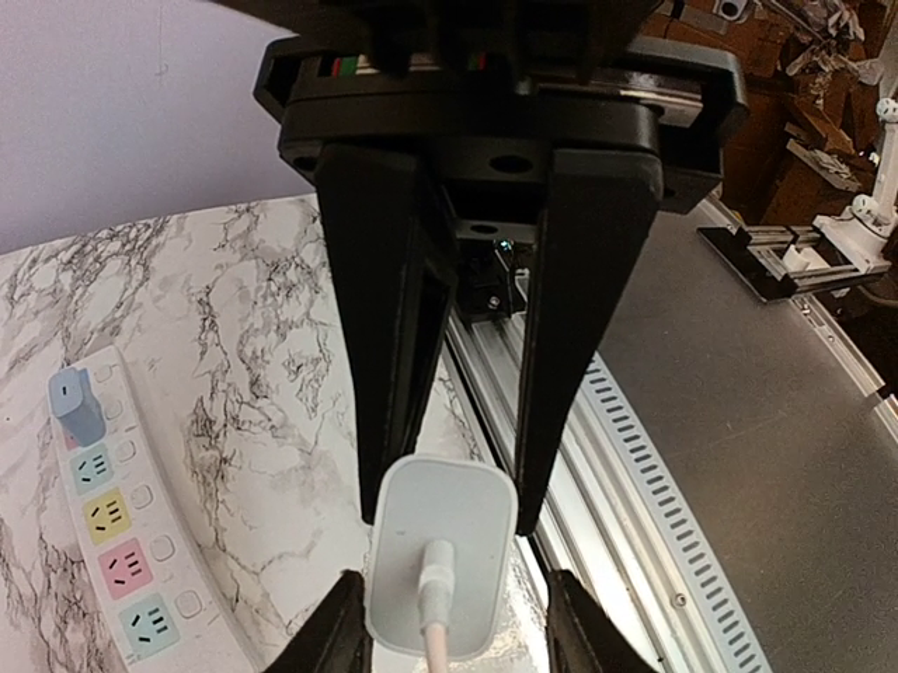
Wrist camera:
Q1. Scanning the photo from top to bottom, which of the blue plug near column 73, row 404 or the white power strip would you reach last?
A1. the white power strip

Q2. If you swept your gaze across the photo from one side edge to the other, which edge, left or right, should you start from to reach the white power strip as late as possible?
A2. right

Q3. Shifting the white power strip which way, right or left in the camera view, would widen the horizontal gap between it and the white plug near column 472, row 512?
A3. left

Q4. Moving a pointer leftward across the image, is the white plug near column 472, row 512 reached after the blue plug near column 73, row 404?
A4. no

